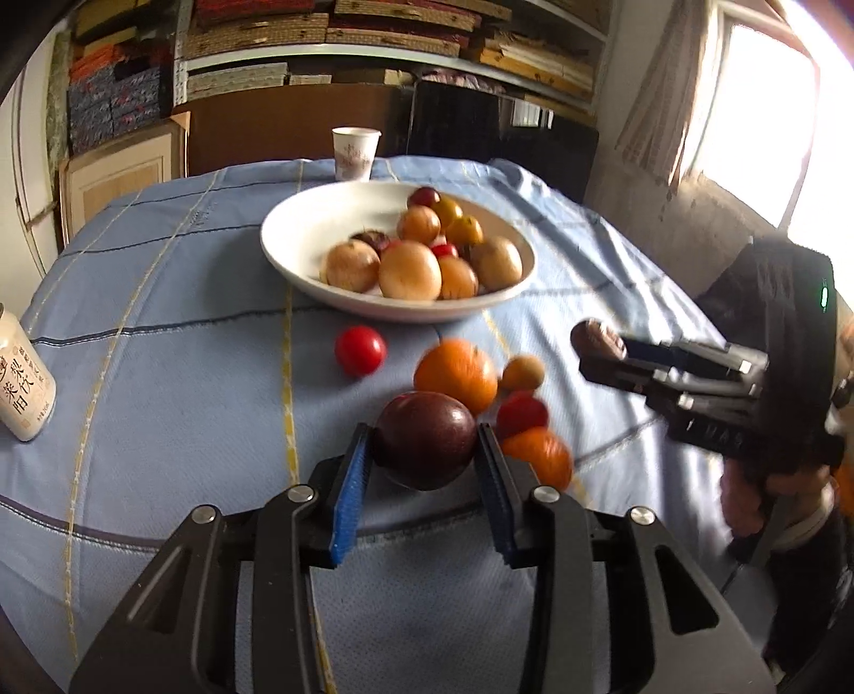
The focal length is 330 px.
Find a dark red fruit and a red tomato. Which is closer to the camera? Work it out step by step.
Dark red fruit: at (425, 434), depth ≈ 10.7 cm
Red tomato: at (360, 348), depth ≈ 18.8 cm
Compare the depths: 10.7 < 18.8
Closer to the camera: dark red fruit
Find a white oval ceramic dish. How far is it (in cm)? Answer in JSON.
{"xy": [298, 232], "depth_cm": 29.0}
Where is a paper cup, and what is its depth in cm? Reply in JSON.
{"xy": [354, 146], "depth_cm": 40.4}
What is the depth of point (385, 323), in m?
0.241
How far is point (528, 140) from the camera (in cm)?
118.5
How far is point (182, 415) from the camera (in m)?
0.159
